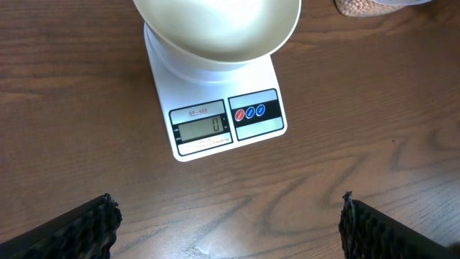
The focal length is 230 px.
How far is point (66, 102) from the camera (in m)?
0.262
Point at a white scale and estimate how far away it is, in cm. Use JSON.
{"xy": [224, 114], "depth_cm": 28.8}
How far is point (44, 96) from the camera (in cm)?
25.7
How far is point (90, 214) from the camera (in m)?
0.079
